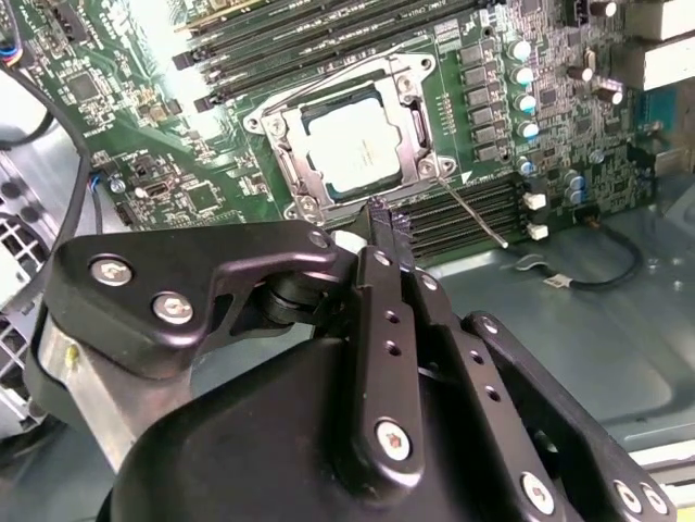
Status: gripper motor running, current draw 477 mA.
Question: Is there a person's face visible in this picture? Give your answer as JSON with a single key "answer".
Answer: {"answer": "no"}

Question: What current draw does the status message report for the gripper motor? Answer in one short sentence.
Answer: The gripper motor is drawing 477 mA.

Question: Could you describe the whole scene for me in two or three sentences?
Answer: A black mechanical gripper with silver screws reaches in from the bottom of the view toward a green computer motherboard. The board has a processor in a metal-framed socket, with rows of dark memory slots on either side of it. The board sits in a grey metal case, with a few cables around it.

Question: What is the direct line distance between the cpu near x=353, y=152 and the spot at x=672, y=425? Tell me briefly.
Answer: Around 17.9 cm, point to point.

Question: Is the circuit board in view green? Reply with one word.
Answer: Yes

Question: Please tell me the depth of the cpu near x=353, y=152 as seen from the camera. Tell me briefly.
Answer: It's 22.9 cm away.

